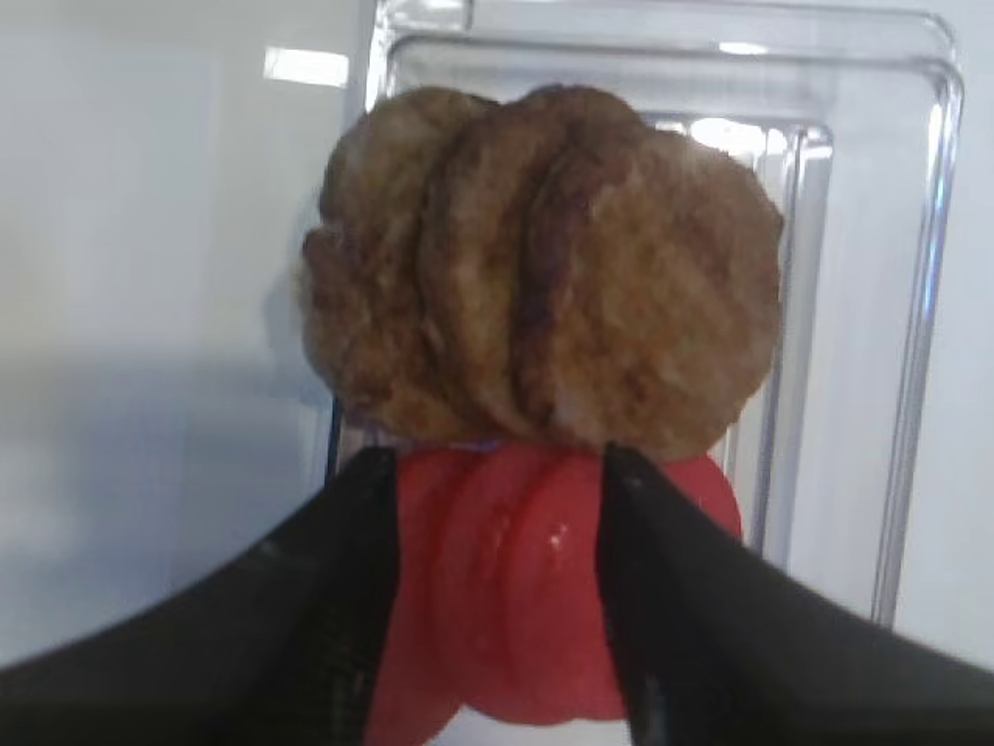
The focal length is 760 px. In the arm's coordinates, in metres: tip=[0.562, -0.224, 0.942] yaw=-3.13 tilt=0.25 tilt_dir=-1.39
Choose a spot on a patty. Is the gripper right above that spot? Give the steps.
Patty: pixel (646, 325)
Going straight down, the gripper lands at: (510, 446)
Offset right in the image ≈ 0.033 m
Offset up in the image ≈ 0.031 m
Image right, in the arm's axes = (cos(yaw), sin(yaw)) = (cos(-3.13), sin(-3.13)) = (-1.000, -0.012)
Image up, in the arm's axes = (-sin(yaw), cos(yaw)) = (0.012, -1.000)
Move = offset right · image right + offset up · image up = 0.033 · (-1.000, -0.012) + 0.031 · (0.012, -1.000) = (-0.033, -0.031) m
Goal = tip + move = (0.562, -0.224) + (-0.033, -0.031) = (0.529, -0.255) m
Distance to move = √((-0.033)² + (-0.031)²) = 0.045 m
Lined up (within 0.02 m)? 0.045 ≥ 0.02, so no
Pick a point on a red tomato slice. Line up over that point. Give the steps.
Red tomato slice: pixel (471, 628)
Going straight down, the gripper lands at: (510, 446)
Offset right in the image ≈ -0.009 m
Offset up in the image ≈ -0.047 m
Image right, in the arm's axes = (cos(yaw), sin(yaw)) = (cos(-3.13), sin(-3.13)) = (-1.000, -0.012)
Image up, in the arm's axes = (-sin(yaw), cos(yaw)) = (0.012, -1.000)
Move = offset right · image right + offset up · image up = -0.009 · (-1.000, -0.012) + (-0.047) · (0.012, -1.000) = (0.008, 0.047) m
Goal = tip + move = (0.562, -0.224) + (0.008, 0.047) = (0.570, -0.177) m
Distance to move = √(0.008² + 0.047²) = 0.048 m
Lined up before the move (within 0.02 m)? 0.048 ≥ 0.02, so no
